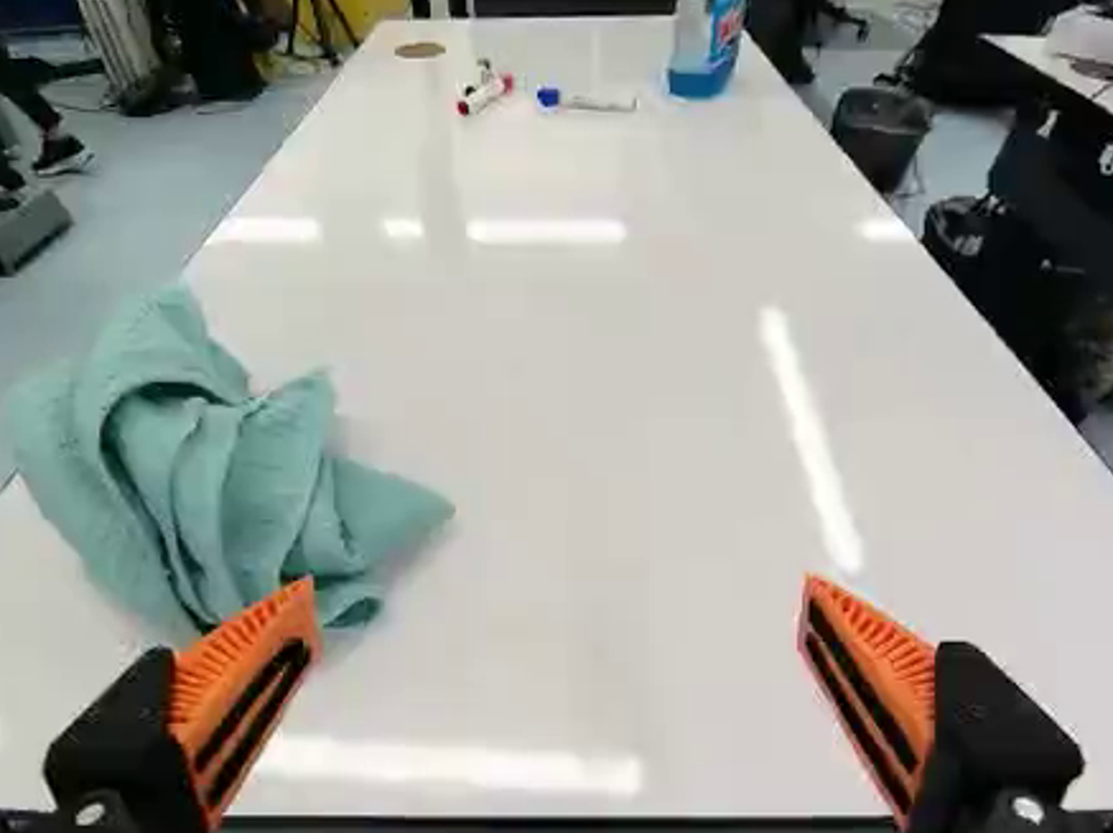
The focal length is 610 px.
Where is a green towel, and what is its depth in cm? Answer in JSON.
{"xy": [197, 464], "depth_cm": 23.8}
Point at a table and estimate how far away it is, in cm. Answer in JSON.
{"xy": [556, 363], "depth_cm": 38.6}
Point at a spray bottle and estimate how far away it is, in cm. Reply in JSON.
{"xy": [709, 8], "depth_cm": 68.9}
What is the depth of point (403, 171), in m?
0.586
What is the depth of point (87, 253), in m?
2.073
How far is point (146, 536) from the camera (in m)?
0.227
